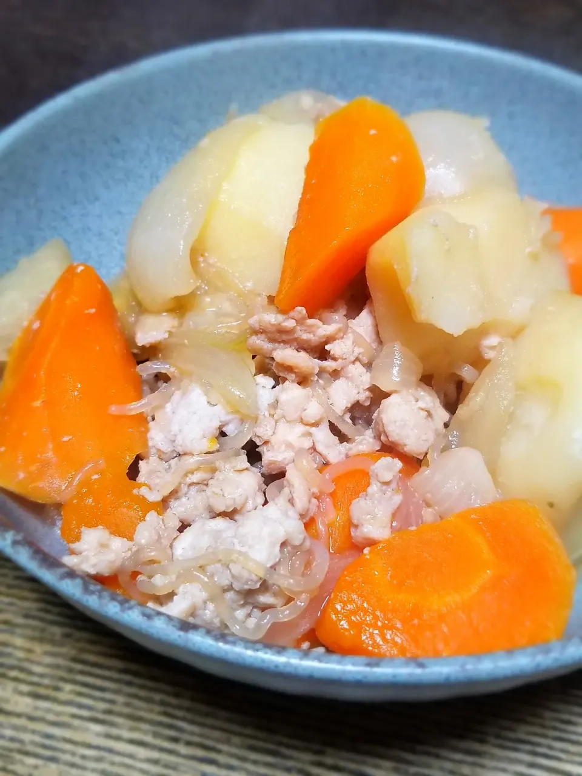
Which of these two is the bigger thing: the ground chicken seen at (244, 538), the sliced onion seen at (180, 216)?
sliced onion
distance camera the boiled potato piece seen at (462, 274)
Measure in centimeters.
20.2
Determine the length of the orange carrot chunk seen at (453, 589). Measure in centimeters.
4.5
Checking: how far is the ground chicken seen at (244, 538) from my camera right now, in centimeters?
18.7
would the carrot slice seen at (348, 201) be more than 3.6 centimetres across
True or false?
False
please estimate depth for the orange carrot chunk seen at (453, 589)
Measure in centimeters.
17.9
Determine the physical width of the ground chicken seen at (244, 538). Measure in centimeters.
1.3
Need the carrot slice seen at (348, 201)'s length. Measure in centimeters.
4.7
